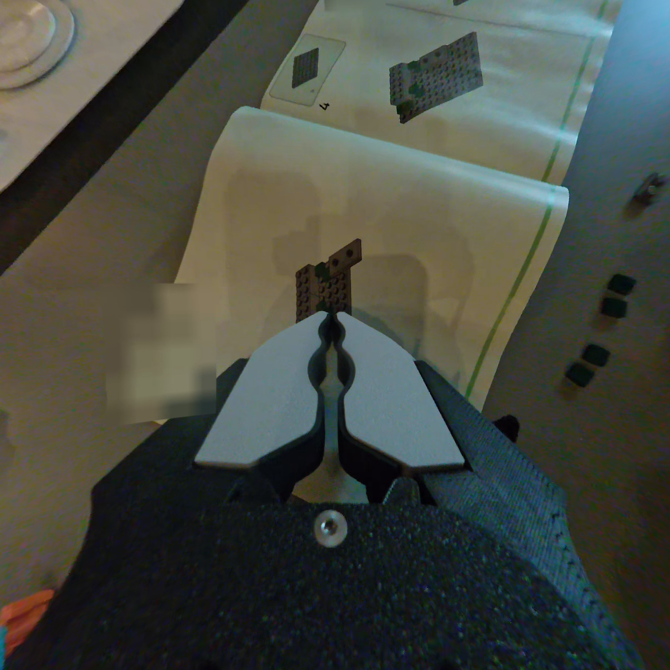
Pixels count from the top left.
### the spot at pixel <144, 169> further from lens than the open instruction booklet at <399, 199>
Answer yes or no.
Yes

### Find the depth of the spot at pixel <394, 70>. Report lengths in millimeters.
170 millimeters.

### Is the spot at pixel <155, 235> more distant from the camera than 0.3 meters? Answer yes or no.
No

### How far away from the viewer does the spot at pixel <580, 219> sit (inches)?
5.7 inches.

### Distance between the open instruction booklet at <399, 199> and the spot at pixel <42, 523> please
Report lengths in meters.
Looks like 0.243 meters.

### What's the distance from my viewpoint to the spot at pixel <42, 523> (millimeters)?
Close to 144 millimeters.

